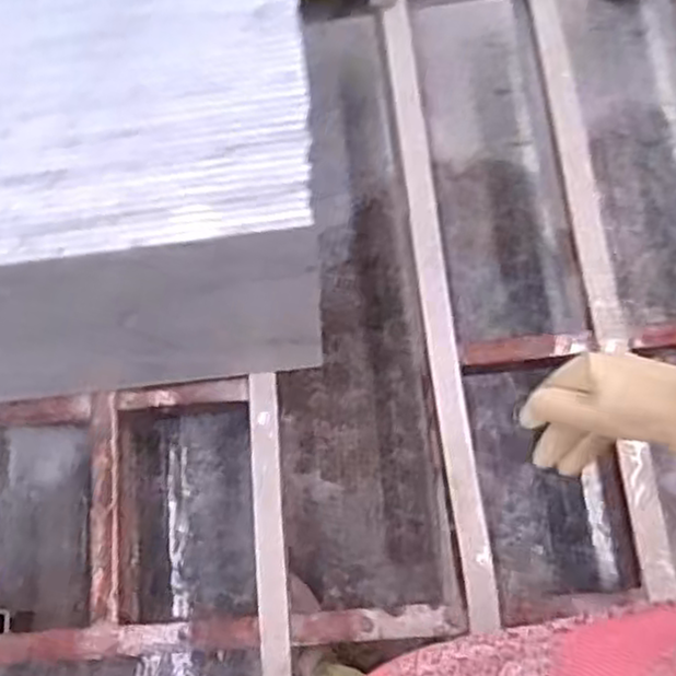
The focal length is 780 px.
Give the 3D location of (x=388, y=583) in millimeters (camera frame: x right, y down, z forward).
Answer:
(68, 364, 1150)

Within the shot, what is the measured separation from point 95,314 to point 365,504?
1.732ft

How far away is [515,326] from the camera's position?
132.3cm

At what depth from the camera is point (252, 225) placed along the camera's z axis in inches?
32.27

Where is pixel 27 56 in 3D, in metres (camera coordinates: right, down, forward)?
(-0.353, -0.316, 0.859)

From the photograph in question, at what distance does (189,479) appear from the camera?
1194 millimetres

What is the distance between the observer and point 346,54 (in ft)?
4.842

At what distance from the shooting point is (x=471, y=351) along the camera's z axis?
1.123 meters

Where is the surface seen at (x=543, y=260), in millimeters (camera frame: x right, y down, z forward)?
(328, -123, 1361)

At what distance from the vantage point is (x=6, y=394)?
1000mm

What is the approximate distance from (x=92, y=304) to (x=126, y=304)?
3.9cm

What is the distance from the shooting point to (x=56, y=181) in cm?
82.0

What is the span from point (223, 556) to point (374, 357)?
0.400 meters

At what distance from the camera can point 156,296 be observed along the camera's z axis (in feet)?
2.891

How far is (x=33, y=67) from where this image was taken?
2.802 feet

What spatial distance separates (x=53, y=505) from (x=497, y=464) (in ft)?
2.261

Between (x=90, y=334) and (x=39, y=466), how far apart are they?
0.352 meters
